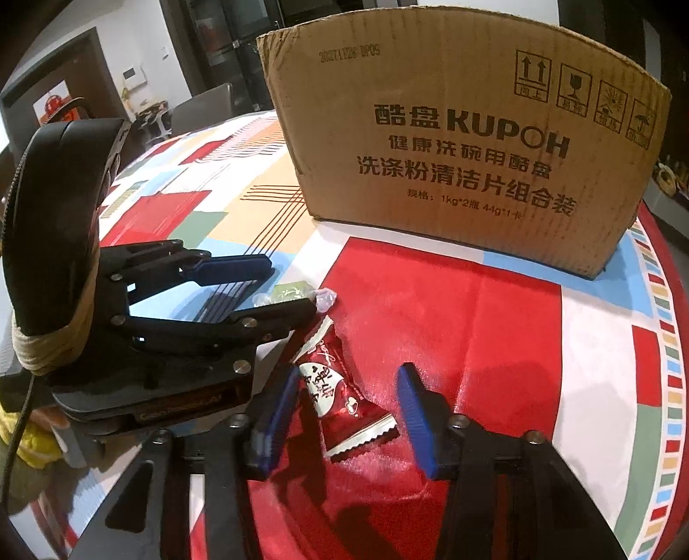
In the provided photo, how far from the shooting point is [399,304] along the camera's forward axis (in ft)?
0.516

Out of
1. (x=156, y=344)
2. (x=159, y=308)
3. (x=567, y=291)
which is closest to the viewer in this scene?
(x=156, y=344)

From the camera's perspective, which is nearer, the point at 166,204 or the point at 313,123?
the point at 313,123

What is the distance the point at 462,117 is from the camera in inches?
4.21

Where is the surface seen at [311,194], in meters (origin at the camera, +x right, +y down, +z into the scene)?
(-0.025, -0.064, 0.196)

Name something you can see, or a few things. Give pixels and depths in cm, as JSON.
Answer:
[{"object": "red snack packet", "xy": [339, 393], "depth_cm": 11.1}]

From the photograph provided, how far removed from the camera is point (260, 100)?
4.722ft

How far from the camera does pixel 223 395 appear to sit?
3.35 inches

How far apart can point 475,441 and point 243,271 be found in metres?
0.161

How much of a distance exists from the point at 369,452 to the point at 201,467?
0.254 feet

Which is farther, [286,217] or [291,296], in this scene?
[286,217]

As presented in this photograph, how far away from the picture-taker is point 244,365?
9.4 centimetres

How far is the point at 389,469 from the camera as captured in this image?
10.1 cm

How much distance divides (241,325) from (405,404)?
3.09 inches

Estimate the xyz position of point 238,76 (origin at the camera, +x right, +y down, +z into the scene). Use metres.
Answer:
(-0.697, -1.357, 1.313)

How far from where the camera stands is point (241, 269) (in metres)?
0.170

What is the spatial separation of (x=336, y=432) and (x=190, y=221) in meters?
0.277

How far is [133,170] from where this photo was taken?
25.16 inches
